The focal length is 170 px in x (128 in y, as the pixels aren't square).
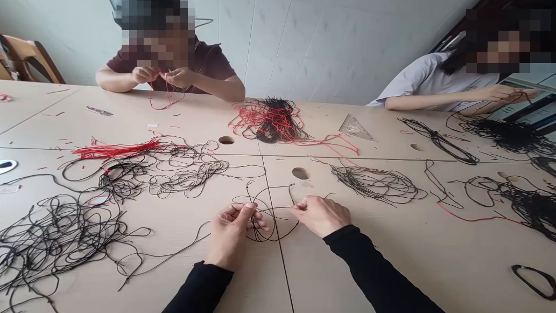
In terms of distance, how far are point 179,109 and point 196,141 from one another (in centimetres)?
25.8

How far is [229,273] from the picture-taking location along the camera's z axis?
0.228 meters

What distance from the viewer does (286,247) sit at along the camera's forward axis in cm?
30.3

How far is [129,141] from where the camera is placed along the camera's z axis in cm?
42.5

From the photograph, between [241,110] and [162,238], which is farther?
[241,110]

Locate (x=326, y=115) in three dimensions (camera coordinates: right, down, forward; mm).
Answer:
(204, -236, 822)

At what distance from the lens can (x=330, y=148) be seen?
0.610 m

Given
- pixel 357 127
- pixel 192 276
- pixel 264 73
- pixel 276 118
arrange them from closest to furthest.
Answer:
pixel 192 276, pixel 276 118, pixel 357 127, pixel 264 73

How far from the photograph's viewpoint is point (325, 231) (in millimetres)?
273

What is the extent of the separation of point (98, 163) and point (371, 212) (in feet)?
2.202

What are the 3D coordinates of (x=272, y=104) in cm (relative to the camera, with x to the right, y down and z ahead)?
(-2.9, -30.9, 79.4)

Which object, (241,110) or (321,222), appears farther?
(241,110)

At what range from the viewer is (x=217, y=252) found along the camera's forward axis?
22.3cm

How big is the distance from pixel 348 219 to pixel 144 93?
2.998 ft

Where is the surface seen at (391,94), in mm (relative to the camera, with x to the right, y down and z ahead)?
(556, -412, 1011)

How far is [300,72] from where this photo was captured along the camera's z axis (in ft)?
5.641

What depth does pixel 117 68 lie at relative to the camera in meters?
0.559

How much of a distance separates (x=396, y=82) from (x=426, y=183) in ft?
2.463

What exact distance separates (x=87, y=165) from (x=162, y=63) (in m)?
0.705

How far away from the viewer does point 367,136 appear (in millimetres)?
736

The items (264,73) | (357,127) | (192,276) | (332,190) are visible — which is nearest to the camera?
(192,276)

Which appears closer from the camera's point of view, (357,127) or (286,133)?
(286,133)

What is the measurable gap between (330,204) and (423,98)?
0.928 m
